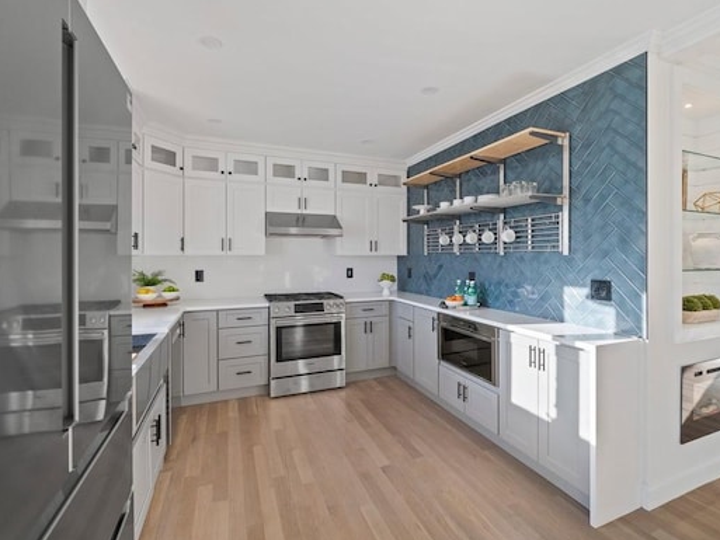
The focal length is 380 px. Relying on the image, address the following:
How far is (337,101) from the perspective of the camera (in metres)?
3.11

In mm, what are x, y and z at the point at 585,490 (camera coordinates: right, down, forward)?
(1279, 1240, 2127)

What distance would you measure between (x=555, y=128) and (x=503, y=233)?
0.91 metres

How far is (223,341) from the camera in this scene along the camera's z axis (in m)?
3.89

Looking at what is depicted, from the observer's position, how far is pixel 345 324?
4317mm

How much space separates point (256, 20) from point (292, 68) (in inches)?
20.5

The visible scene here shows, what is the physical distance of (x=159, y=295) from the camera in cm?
392

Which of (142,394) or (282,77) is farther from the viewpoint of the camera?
(282,77)

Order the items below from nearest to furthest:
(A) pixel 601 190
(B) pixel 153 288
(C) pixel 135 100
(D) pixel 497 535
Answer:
(D) pixel 497 535 → (A) pixel 601 190 → (C) pixel 135 100 → (B) pixel 153 288

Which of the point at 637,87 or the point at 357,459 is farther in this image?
the point at 357,459

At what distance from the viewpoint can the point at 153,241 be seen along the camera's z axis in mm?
3831

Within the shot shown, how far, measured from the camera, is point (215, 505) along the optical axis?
2305mm

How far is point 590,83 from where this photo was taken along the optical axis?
2.48m

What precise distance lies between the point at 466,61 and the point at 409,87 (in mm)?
517

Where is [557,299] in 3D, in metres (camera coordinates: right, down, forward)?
(1.49, 0.22, 2.80)

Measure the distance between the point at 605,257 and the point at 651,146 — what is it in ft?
2.31

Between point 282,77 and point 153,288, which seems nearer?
point 282,77

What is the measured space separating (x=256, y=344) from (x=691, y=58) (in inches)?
160

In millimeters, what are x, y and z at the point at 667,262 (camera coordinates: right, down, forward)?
(1846, -43, 2205)

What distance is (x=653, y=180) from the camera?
214 centimetres

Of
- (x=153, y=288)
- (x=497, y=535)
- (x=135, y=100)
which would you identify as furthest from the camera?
(x=153, y=288)

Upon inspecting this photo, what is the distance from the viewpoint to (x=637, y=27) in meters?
2.03

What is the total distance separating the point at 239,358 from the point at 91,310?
3.30 m
